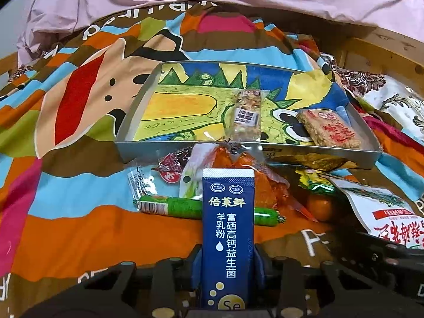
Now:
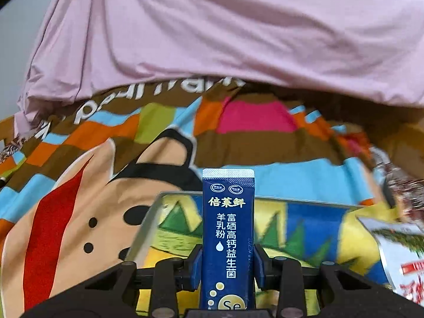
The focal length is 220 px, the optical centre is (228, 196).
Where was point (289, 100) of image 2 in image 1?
[252, 17]
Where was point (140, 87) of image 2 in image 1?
[135, 10]
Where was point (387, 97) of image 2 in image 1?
[333, 15]
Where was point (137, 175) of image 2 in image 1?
[142, 55]
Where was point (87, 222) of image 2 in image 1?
[108, 81]
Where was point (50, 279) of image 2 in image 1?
[77, 119]
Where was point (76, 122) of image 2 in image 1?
[84, 38]
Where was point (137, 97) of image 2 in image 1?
[134, 16]
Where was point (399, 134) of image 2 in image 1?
[348, 46]
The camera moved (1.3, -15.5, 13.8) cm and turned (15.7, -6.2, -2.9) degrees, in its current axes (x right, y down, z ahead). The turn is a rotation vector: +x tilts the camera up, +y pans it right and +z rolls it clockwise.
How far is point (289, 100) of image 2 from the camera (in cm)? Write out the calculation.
Same point in image 1: (252, 17)
Lens distortion: too large to triangulate
Estimated depth ≈ 44.5 cm
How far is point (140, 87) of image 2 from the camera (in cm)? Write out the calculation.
Same point in image 1: (135, 10)
Lens distortion: too large to triangulate
Estimated depth ≈ 41.2 cm
